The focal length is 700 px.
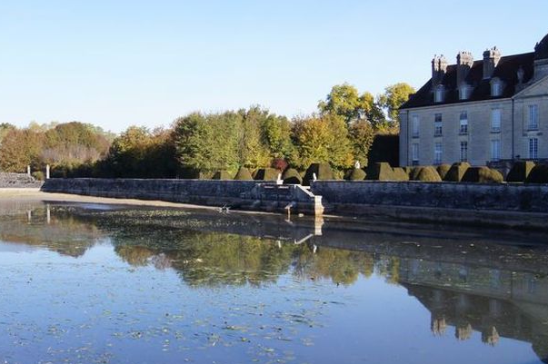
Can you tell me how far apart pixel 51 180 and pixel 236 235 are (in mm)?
43939

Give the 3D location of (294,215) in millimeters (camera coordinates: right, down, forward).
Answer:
(993, 1642, 34312)

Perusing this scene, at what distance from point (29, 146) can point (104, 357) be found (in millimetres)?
72153

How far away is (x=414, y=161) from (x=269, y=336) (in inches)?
1710

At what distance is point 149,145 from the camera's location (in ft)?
175

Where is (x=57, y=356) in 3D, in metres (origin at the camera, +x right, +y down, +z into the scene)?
(-2.53, 2.04, 7.98)

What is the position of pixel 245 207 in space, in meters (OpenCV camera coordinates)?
(-1.55, 1.38, 37.98)

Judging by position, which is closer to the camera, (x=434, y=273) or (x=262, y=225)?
(x=434, y=273)

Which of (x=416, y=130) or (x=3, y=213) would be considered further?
(x=416, y=130)

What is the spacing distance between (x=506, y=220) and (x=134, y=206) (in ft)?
73.6

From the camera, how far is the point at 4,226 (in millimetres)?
25900

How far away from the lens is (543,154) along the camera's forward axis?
44593 mm

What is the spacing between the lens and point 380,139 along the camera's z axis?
55.4 m

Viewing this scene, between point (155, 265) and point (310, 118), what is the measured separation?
41.6m

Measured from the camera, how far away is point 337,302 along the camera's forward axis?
11.8m

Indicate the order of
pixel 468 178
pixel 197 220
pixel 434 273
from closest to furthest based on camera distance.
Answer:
pixel 434 273 < pixel 197 220 < pixel 468 178

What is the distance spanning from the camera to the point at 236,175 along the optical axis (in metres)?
44.3

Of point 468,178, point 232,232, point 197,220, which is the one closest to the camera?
point 232,232

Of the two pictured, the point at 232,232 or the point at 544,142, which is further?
the point at 544,142

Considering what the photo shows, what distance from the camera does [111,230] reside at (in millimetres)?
25033

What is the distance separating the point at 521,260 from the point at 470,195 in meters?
11.6

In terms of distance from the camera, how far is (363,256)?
18.4 metres

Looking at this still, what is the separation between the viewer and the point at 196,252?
1824cm
